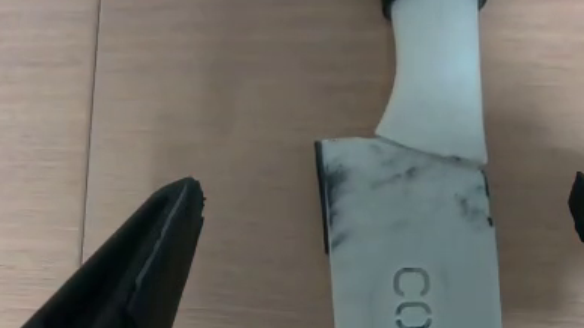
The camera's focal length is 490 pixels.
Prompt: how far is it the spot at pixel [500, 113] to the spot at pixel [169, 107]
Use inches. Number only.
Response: 4.2

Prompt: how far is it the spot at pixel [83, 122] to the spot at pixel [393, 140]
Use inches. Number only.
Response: 4.1

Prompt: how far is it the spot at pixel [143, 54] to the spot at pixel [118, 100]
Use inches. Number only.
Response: 0.7

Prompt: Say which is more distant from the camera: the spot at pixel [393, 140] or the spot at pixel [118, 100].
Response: spot at pixel [118, 100]

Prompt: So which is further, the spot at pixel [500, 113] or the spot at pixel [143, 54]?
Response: spot at pixel [143, 54]

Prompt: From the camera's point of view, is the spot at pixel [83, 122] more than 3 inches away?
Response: yes

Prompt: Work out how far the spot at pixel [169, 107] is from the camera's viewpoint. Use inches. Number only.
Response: 6.7

